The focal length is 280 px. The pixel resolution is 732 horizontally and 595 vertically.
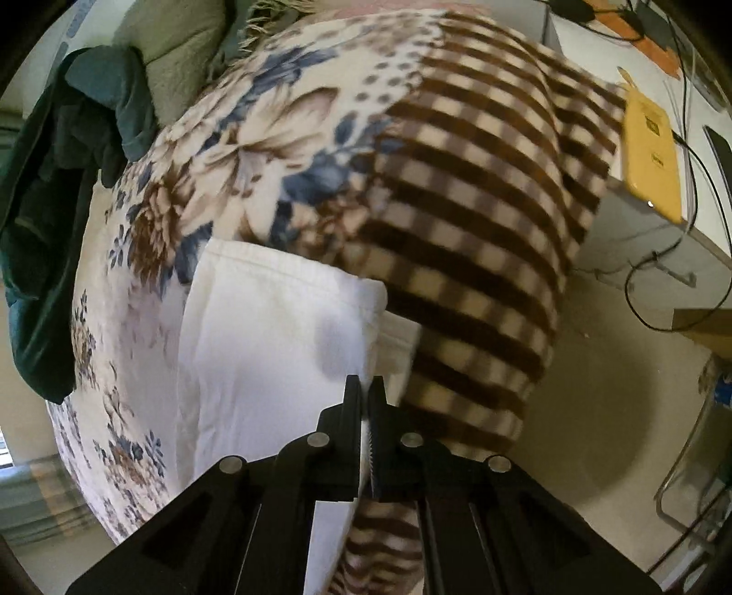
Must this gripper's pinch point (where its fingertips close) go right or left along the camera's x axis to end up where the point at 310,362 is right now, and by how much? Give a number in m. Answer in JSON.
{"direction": "left", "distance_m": 0.034}

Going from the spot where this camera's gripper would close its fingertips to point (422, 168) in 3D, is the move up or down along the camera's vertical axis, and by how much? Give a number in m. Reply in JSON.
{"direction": "up", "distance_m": 0.138}

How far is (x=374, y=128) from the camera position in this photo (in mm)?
188

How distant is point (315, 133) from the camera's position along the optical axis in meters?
0.205

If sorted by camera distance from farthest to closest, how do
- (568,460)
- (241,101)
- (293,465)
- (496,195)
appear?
(568,460), (241,101), (496,195), (293,465)

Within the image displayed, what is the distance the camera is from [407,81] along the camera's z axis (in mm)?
180

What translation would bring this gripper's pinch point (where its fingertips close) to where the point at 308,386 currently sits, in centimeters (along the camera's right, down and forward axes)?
(-3.6, 1.0, 3.7)

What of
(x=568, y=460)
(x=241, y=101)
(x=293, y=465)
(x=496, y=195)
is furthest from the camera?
(x=568, y=460)

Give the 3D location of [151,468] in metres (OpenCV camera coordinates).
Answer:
(-0.314, 0.232, 0.272)

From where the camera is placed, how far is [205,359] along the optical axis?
20.5cm

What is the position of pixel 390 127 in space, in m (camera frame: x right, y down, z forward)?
(0.020, -0.143, 0.184)

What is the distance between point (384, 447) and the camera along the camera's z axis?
0.264 ft

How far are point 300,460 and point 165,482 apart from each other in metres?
0.377

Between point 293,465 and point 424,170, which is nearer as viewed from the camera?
point 293,465

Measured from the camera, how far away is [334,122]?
0.200 meters

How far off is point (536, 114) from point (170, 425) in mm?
491

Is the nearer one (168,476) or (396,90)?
(396,90)

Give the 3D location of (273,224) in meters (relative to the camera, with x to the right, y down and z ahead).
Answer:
(-0.076, -0.072, 0.215)

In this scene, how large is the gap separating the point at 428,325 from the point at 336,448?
0.366 ft

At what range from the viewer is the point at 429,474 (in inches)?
2.57

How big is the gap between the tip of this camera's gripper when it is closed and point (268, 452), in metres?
0.107

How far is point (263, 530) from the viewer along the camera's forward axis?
0.045m

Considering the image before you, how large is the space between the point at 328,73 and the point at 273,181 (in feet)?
0.444

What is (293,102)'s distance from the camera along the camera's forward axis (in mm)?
215

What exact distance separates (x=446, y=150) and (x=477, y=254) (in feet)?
0.264

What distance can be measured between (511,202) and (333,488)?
0.199 m

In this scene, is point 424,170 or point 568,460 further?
point 568,460
